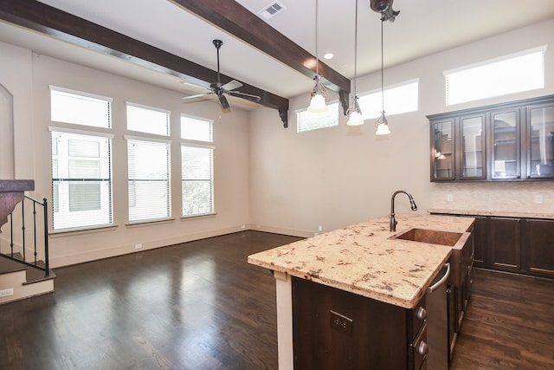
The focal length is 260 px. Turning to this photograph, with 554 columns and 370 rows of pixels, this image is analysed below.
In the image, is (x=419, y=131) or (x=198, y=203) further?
(x=198, y=203)

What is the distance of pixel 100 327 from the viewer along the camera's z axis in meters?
2.52

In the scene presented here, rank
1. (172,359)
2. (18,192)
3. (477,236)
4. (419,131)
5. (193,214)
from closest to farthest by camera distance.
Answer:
1. (172,359)
2. (18,192)
3. (477,236)
4. (419,131)
5. (193,214)

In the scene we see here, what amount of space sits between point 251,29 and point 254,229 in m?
5.51

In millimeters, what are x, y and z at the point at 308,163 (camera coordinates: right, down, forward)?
(784, -537, 6336)

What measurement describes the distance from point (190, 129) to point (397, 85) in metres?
4.71

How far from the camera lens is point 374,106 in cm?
527

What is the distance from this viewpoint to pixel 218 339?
230 centimetres

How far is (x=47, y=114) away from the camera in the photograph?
14.0 ft

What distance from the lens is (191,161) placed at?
635 centimetres

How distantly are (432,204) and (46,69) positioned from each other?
701 cm

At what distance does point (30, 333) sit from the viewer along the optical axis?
2.42 metres

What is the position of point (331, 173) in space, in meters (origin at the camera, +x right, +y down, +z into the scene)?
(1.26, -0.26, 5.87)

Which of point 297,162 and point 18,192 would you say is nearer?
point 18,192

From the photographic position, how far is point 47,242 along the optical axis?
3438 mm

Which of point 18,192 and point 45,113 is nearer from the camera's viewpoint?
point 18,192

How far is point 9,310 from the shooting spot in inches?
113

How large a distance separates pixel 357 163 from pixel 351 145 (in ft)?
1.40

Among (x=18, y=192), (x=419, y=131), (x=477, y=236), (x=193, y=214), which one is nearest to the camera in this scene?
(x=18, y=192)

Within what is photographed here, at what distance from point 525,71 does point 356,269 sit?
4623 mm

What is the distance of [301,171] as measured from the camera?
6.48 meters

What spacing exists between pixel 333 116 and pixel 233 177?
3.23 meters

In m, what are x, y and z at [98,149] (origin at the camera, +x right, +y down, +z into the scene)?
(-3.41, -0.68, 4.87)
